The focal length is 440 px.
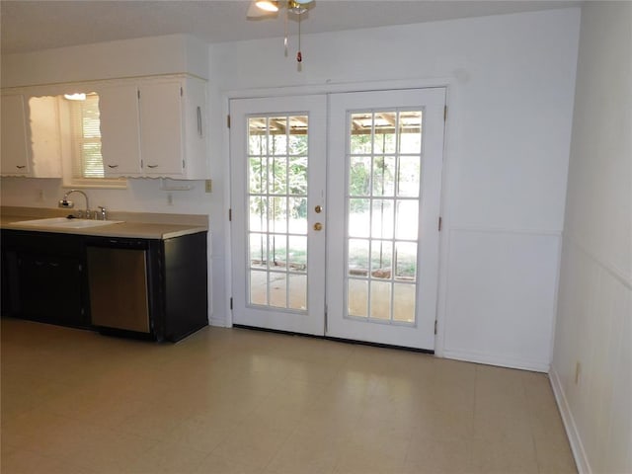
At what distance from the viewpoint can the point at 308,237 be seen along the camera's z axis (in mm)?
3514

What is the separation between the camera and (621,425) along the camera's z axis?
61.0 inches

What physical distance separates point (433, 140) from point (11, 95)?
3.83 meters

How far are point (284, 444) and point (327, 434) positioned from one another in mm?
236

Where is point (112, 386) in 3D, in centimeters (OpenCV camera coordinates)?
(-129, 95, 276)

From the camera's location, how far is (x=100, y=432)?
7.47 ft

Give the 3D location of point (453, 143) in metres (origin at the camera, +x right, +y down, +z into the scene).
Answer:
(0.96, -0.65, 3.04)

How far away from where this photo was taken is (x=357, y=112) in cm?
325

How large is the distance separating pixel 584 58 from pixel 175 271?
3121 mm

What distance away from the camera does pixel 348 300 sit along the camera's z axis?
11.4ft

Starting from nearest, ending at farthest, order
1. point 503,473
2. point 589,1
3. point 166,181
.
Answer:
point 503,473 < point 589,1 < point 166,181

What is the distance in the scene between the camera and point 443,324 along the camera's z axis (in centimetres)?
322

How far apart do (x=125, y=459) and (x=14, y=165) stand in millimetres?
3370

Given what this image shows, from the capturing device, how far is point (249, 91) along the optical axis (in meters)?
3.50

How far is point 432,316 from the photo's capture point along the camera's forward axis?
3.26 m

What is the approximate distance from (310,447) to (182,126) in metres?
2.51

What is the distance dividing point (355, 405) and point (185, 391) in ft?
3.45

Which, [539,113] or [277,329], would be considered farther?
[277,329]

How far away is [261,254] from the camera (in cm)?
372

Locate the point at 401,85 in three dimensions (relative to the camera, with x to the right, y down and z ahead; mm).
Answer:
(608, -1079, 3104)

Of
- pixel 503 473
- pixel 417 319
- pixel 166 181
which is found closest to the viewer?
pixel 503 473

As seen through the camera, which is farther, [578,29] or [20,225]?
[20,225]
